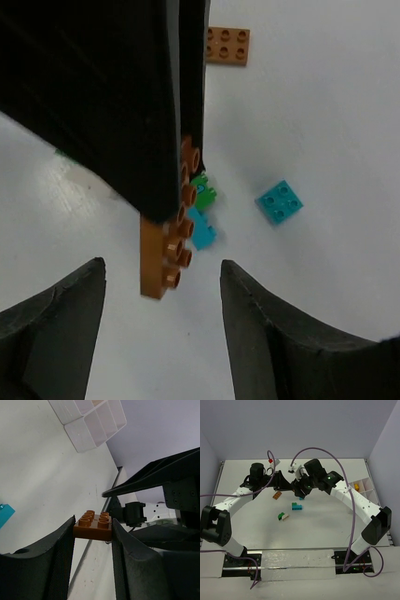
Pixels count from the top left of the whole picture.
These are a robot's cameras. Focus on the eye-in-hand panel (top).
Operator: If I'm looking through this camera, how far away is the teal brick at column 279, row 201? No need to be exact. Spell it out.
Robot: fourteen inches
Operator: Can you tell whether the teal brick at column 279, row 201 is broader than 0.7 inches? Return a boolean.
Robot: true
